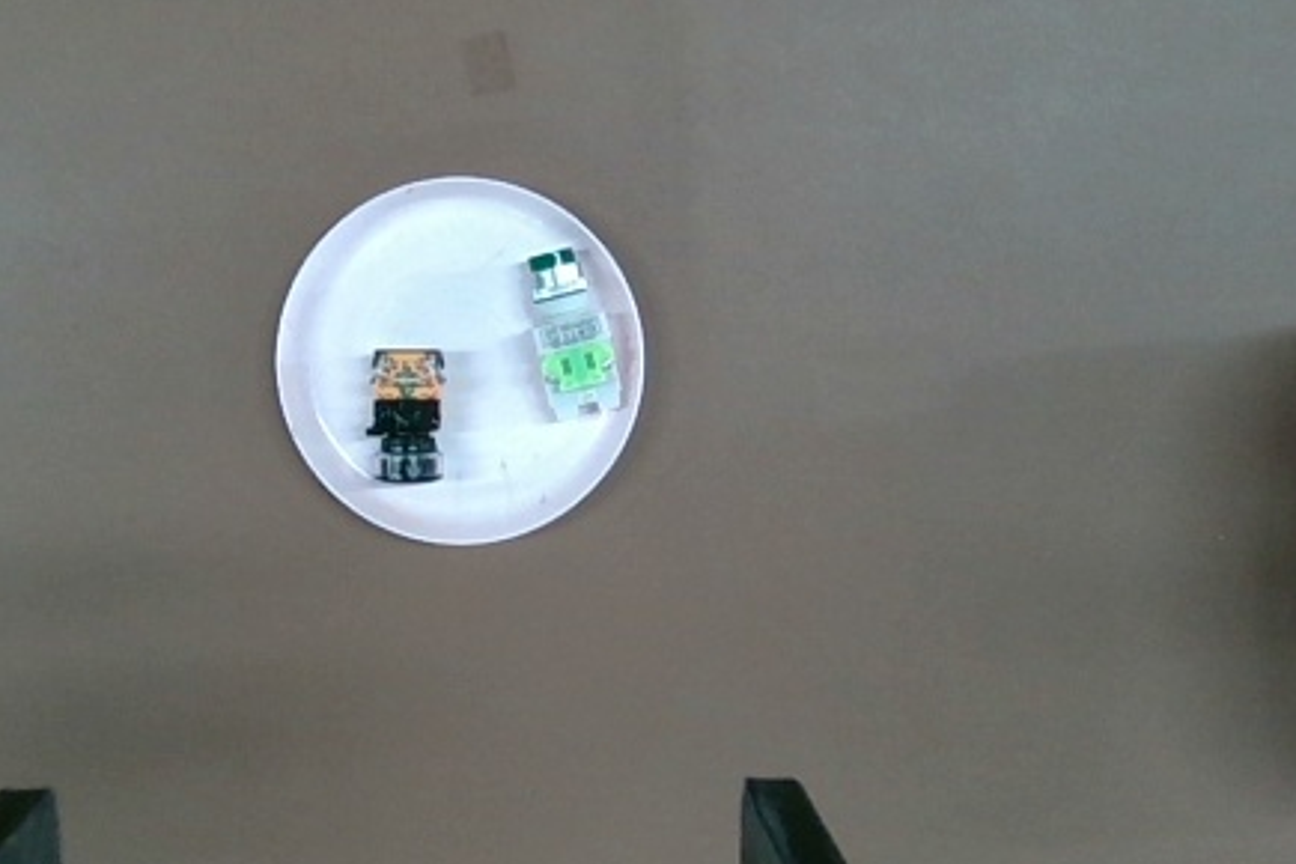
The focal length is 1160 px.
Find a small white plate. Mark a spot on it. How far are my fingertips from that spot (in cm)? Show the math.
Where the fingertips would meet: pixel (408, 809), depth ≈ 16.4 cm
Small white plate: pixel (421, 269), depth ≈ 58.9 cm
Ahead = object depth − fingertip depth = 58.9 − 16.4 = 42.5 cm
Right of the fingertips ≈ -2.0 cm
Down from the fingertips ≈ -11.5 cm
Distance = √(ahead² + right² + down²) = √(42.5² + (-2.0)² + (-11.5)²) = 44.1 cm
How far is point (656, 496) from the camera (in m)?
0.60
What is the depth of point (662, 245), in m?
0.59
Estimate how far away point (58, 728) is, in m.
0.61
